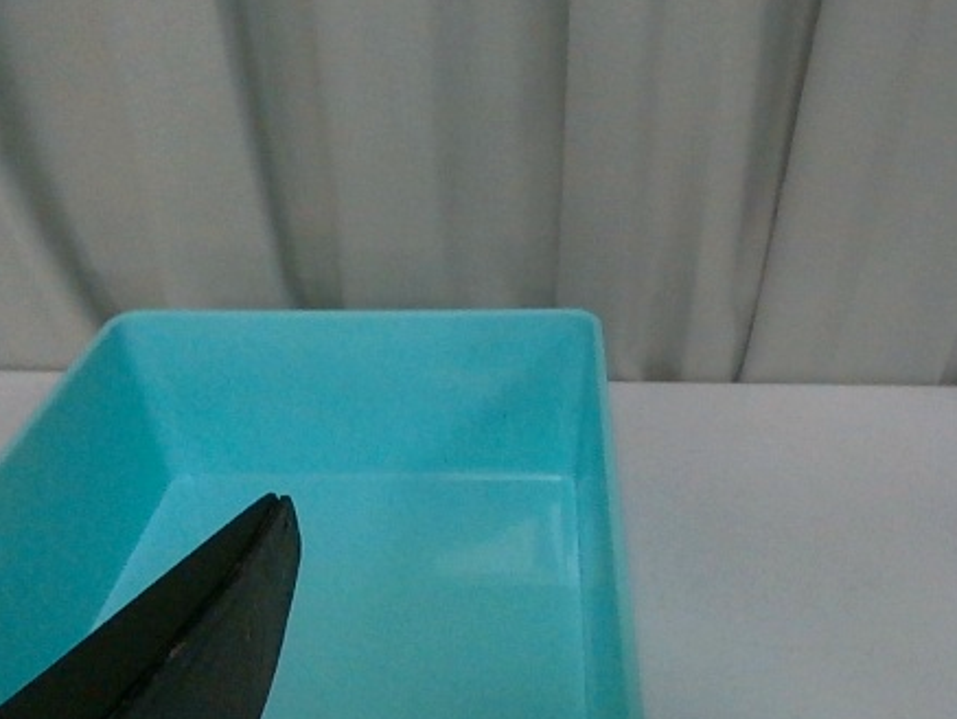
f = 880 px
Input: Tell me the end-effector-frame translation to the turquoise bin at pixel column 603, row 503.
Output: Right: 0.009 metres / down: 0.156 metres / forward: 0.174 metres
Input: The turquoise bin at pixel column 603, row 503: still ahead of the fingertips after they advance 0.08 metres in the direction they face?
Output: Yes
